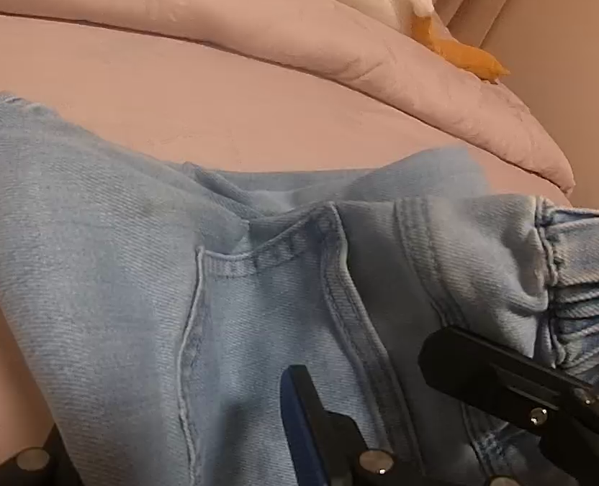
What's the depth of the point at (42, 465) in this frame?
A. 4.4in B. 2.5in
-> B.
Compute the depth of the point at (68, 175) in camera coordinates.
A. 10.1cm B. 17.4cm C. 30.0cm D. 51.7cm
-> A.
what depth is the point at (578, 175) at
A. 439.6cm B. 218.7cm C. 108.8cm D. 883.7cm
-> C.
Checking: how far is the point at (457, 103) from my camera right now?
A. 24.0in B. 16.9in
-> A.
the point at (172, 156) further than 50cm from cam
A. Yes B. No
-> B.
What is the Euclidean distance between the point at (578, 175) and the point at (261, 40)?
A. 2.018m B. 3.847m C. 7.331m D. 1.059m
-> D.
